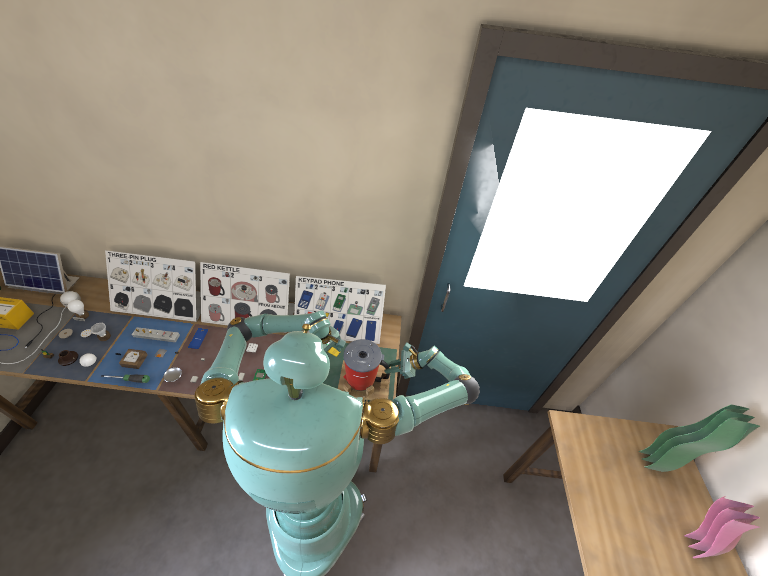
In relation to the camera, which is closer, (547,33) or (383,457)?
(547,33)

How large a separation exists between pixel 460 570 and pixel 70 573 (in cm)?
186.6

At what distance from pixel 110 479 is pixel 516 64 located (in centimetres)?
269.5

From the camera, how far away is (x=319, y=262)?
1761 millimetres

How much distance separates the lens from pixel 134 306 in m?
1.808

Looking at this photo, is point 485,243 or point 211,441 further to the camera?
point 211,441

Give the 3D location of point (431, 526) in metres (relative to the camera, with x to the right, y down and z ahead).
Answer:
(0.256, 1.286, 2.009)

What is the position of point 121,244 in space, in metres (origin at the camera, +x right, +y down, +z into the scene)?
(-1.263, -0.209, 1.792)

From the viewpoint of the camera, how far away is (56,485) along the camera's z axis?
6.518 ft

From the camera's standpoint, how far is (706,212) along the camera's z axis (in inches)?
52.92

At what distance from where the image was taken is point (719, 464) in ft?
4.808

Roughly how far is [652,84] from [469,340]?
4.348 ft

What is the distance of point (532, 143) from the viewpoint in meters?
1.230

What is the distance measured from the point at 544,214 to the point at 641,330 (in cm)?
98.8

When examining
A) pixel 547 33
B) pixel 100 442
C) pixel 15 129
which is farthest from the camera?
pixel 100 442

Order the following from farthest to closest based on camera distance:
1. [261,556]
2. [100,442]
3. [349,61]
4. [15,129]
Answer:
[100,442], [261,556], [15,129], [349,61]

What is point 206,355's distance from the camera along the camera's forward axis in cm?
169.9

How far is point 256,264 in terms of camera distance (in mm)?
1808

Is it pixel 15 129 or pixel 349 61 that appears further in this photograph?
pixel 15 129

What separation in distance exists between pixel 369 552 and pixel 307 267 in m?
1.485

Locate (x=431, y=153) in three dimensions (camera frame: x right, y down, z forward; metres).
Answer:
(0.170, -0.480, 1.329)

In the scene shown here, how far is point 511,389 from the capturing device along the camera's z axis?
2346mm

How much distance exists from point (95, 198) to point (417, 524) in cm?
222.6
